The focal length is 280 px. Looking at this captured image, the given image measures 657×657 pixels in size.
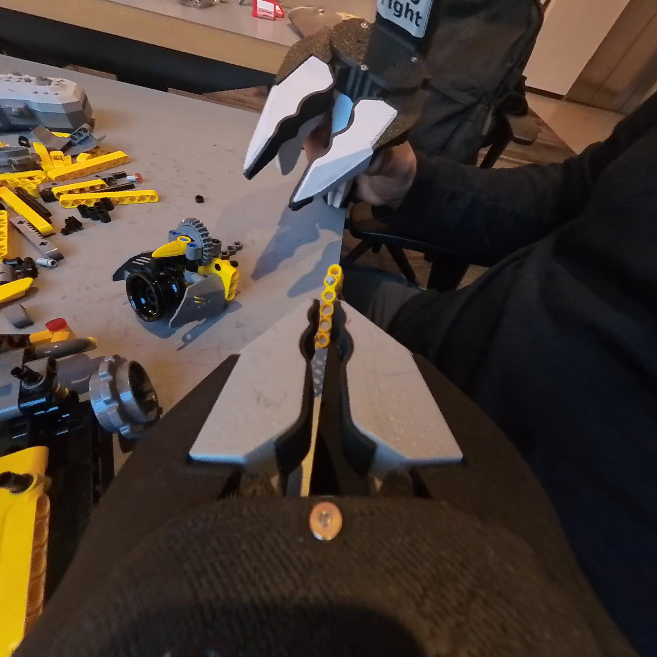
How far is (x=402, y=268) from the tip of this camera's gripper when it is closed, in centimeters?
107.3

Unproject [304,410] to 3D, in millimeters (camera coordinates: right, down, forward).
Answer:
(-7, 22, 75)

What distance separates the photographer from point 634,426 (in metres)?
0.105

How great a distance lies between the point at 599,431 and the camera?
11.1 cm

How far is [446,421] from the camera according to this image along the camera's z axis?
0.072m

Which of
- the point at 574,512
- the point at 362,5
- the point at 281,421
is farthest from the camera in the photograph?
the point at 362,5

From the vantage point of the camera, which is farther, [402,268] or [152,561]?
[402,268]

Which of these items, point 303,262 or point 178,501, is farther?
point 303,262

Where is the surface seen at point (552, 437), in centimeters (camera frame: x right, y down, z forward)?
(9.9, 4.8, 12.1)

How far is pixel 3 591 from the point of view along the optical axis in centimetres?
7.7

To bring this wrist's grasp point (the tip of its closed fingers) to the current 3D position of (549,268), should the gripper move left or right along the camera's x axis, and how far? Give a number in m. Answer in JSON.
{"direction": "right", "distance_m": 0.138}

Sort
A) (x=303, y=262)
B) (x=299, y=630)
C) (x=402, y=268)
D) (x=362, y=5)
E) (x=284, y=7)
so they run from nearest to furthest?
(x=299, y=630) < (x=303, y=262) < (x=284, y=7) < (x=362, y=5) < (x=402, y=268)

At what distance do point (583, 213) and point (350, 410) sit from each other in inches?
8.58

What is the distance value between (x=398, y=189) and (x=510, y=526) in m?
0.278

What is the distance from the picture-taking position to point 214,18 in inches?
14.87

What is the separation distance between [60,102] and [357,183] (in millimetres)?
307

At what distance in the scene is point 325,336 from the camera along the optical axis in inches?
5.38

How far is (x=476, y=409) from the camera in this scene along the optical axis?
0.248 feet

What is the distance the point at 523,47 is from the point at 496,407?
0.910 m

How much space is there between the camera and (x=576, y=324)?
0.445 feet

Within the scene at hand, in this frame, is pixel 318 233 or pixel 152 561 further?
pixel 318 233

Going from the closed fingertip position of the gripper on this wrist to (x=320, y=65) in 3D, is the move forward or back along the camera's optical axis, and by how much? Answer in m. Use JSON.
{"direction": "forward", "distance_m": 0.034}

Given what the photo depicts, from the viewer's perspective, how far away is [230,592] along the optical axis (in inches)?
1.65

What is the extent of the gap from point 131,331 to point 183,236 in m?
0.068

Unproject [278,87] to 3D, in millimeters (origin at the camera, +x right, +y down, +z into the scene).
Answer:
(-32, -154, 176)

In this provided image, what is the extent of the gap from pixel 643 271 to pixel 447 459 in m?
0.145

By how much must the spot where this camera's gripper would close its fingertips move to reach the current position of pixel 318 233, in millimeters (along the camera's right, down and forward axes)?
(-9, -77, 115)
